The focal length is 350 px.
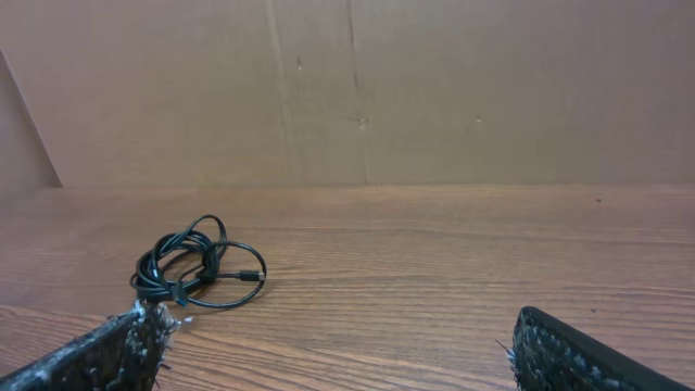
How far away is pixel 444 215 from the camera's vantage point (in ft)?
1.70

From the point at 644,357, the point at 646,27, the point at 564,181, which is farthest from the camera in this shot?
the point at 564,181

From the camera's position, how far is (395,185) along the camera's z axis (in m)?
0.64

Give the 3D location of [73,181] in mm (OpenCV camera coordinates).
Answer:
(-690, -30, 888)

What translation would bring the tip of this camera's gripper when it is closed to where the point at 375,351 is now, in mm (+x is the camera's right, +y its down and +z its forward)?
(28, 106, 220)

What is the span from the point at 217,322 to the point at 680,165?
0.65m

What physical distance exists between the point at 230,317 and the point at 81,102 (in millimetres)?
694

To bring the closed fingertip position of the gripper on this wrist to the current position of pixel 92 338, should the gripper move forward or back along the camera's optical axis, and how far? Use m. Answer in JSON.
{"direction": "back", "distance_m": 0.025}

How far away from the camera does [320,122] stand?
633 millimetres

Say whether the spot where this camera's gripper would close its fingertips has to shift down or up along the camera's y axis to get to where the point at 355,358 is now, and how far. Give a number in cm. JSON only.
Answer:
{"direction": "down", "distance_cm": 11.1}

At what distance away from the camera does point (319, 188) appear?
67.6cm

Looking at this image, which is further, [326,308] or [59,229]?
[59,229]

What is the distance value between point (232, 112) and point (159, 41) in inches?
7.48

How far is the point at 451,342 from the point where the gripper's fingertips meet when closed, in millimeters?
257

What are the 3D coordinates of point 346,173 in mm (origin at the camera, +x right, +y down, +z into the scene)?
(5, -38, 657)

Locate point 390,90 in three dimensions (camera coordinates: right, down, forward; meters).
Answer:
(0.075, -0.169, 0.577)

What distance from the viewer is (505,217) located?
0.49 meters

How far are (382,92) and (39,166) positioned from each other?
0.93 meters

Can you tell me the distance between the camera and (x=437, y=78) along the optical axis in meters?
0.55

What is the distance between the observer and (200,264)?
483mm

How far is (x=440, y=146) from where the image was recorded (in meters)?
0.59

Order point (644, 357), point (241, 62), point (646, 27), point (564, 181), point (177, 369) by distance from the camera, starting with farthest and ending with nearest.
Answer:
point (241, 62)
point (564, 181)
point (646, 27)
point (177, 369)
point (644, 357)

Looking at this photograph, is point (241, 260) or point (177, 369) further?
point (241, 260)

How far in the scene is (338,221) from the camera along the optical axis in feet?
1.79

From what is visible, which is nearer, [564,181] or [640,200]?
[640,200]

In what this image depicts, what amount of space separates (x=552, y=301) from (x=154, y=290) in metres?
0.42

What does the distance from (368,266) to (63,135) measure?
840mm
